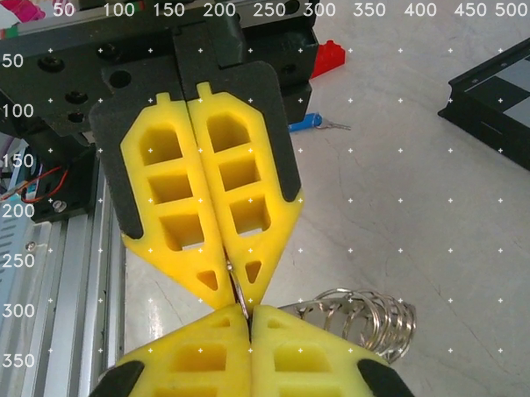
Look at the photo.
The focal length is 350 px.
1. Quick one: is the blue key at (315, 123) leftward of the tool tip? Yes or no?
No
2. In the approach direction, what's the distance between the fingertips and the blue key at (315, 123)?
Measured along the approach axis, the fingertips are short of the blue key at (315, 123) by 32.1 cm.
